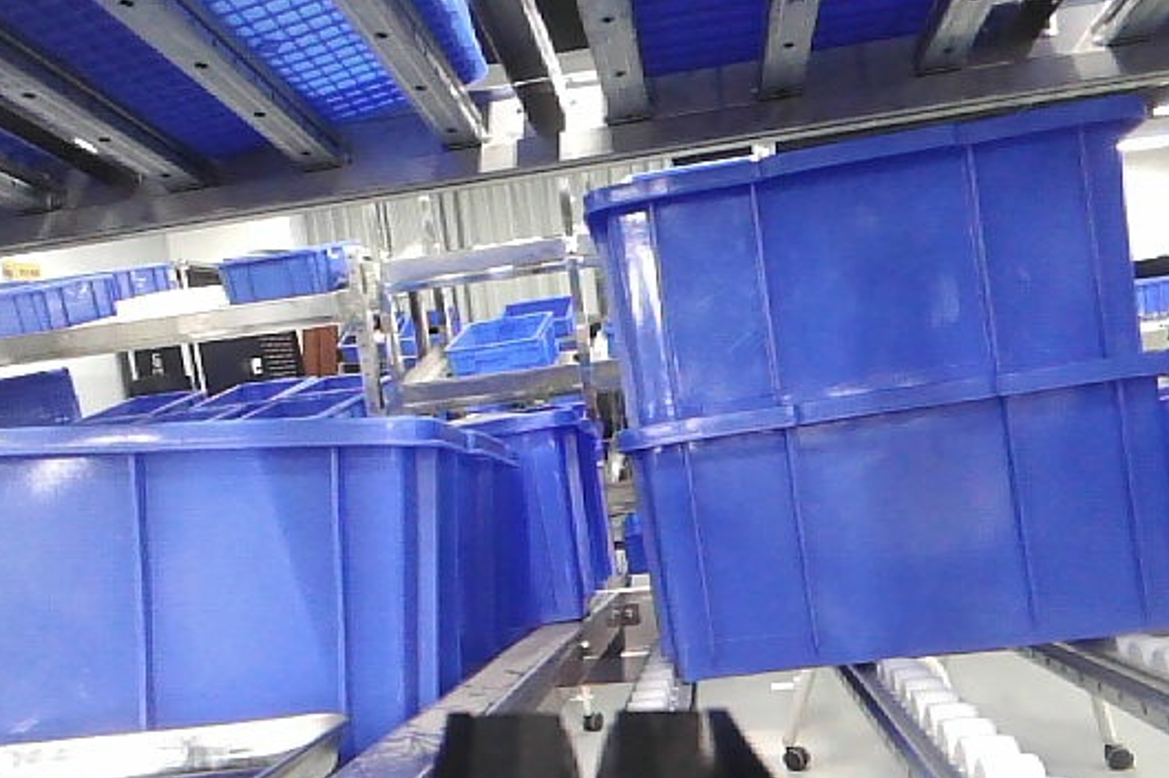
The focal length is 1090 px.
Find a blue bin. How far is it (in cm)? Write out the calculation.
Pixel: (873, 264)
Endpoints: (612, 304), (1125, 225)
Apparent size = √((1125 - 612)² + (304 - 225)²) = 519 px
Real size ≈ 31.2 cm
Distance = focal length · real size / apparent size = 1090 · 31.2 / 519 = 65.5 cm
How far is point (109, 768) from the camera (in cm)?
51.0
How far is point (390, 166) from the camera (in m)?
1.26
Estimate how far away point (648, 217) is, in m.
0.65
